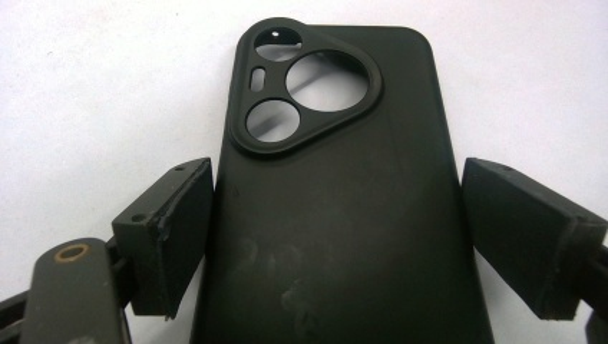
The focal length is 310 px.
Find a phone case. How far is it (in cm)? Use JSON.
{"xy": [340, 261], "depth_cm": 7.7}
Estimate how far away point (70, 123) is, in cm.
12.0
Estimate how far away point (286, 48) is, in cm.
12.0
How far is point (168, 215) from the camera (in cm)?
6.3
